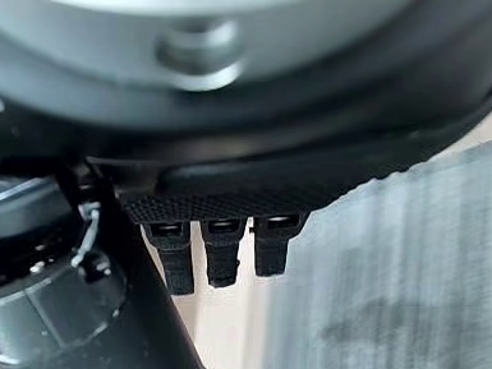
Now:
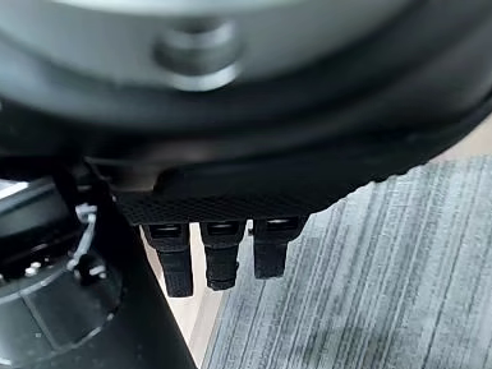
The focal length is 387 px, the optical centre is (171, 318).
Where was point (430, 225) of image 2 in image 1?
[479, 214]
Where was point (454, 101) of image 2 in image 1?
on the gripper
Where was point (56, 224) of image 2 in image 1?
on the gripper
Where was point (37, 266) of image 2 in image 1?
on the gripper
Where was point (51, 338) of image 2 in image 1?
on the gripper
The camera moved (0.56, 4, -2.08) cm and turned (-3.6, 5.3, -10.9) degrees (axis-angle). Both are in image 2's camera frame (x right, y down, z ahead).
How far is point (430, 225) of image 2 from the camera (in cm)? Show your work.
Same point in image 1: (479, 214)
Lens distortion: small
With the camera's turn undone = (479, 214) rotated by (3.6, -5.3, 10.9) degrees = (443, 250)
Parallax in y = 250 − 225 = 25 px
Pixels from centre = 250 − 318 = -68 px
Depth = (focal length × move down − pixels from centre × move ahead) ÷ parallax = (387 × 4 − (-68) × (-2.08)) ÷ 25 = (1548 − 141.44) ÷ 25 = 1406.56 ÷ 25 = 56.3 cm
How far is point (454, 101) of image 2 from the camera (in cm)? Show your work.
Same point in image 1: it moves with the camera, so can't triangulate
Estimated depth ≈ 5.0 cm
